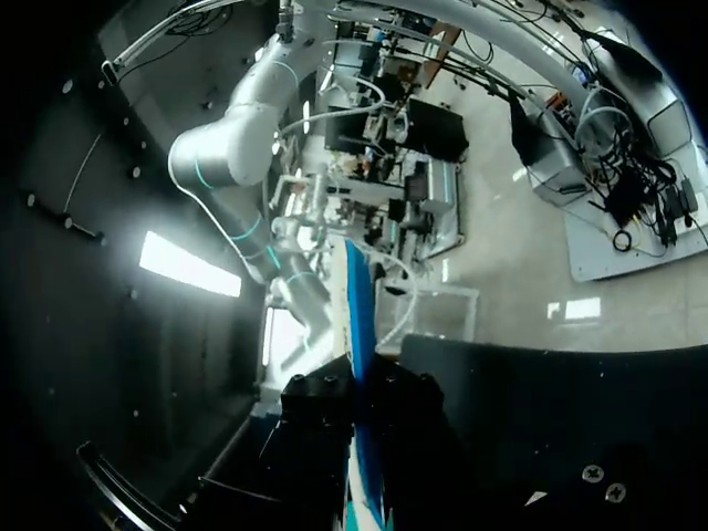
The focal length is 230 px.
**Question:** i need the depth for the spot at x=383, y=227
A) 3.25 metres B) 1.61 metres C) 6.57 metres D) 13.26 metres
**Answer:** A

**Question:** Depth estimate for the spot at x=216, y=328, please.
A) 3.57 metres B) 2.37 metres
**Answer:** A

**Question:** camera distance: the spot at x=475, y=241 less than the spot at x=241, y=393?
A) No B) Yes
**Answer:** B

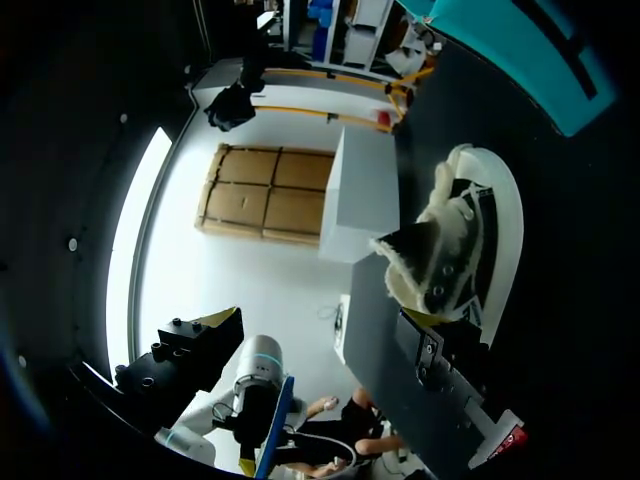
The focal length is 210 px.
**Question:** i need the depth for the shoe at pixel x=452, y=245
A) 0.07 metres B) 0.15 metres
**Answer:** B

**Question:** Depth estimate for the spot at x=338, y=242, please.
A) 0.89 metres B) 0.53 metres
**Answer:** B

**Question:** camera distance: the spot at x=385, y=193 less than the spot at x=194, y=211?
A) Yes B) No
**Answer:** A

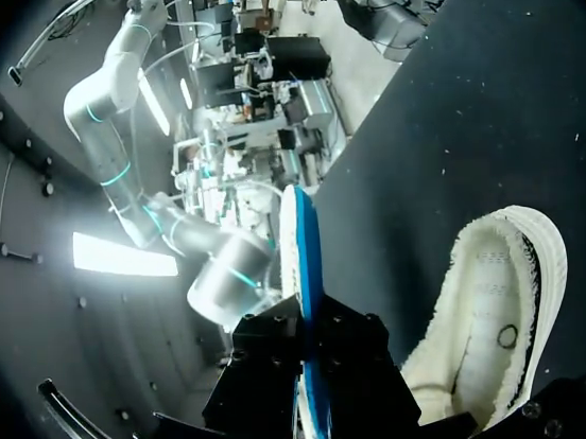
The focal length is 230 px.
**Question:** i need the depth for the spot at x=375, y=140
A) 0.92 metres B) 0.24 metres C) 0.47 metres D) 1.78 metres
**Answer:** B

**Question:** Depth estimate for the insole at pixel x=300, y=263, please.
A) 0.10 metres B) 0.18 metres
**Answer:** A

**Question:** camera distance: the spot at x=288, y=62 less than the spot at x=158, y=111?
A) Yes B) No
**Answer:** A

